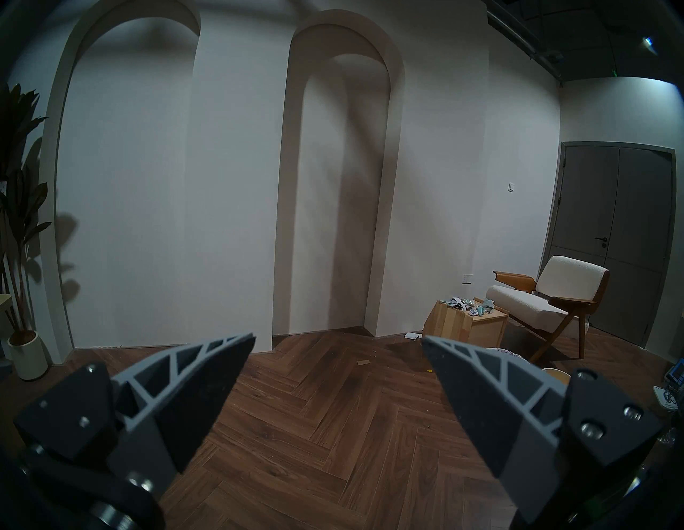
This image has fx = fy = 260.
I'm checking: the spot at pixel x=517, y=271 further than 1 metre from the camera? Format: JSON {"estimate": true}
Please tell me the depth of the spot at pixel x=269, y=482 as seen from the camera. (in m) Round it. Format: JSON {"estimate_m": 0.8}
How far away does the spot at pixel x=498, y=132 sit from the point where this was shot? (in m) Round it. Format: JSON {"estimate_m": 2.4}
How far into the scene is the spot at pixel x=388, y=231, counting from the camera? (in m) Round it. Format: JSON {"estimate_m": 1.9}
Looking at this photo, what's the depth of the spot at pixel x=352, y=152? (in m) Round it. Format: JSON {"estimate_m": 1.8}
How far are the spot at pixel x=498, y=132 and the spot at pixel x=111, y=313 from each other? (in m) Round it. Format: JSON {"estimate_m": 3.6}
